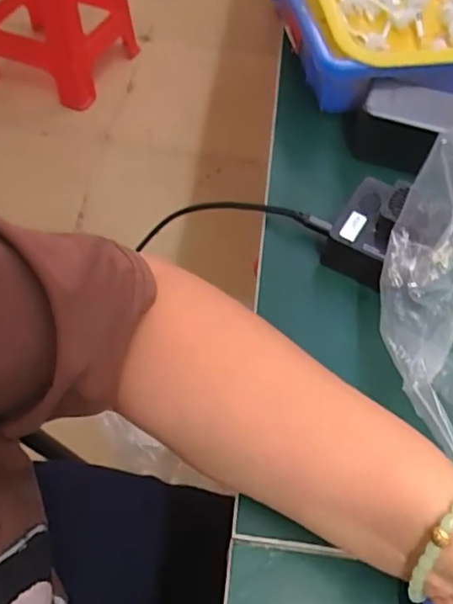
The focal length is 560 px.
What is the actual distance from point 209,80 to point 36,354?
1.577 metres

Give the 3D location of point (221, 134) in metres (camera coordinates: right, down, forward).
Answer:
(-0.014, -0.528, 1.733)

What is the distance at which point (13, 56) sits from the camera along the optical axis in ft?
5.026

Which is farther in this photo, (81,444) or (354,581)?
(81,444)

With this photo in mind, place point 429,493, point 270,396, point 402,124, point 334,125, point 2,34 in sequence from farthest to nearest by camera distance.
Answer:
point 2,34
point 334,125
point 402,124
point 270,396
point 429,493

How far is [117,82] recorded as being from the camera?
1702 mm

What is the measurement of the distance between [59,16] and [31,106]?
287 millimetres

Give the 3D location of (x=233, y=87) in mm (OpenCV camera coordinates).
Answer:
(23, -687, 1750)

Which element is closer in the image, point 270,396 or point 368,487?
point 368,487

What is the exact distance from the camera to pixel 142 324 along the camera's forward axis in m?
0.306

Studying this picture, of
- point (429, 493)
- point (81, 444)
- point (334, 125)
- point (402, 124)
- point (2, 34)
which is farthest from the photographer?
point (2, 34)

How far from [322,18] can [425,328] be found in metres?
0.350

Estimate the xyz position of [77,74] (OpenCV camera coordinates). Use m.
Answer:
(-0.407, -0.624, 1.496)

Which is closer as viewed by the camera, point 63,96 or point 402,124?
point 402,124

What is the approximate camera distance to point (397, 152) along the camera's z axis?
45.1 centimetres

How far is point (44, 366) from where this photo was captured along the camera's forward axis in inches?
10.39

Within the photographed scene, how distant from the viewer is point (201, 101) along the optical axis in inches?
67.27

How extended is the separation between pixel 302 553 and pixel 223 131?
1568mm

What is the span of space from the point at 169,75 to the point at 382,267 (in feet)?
4.920

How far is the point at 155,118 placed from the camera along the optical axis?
1743 millimetres

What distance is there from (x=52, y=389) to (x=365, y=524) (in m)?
0.156

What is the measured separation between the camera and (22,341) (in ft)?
0.826

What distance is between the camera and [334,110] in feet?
1.621
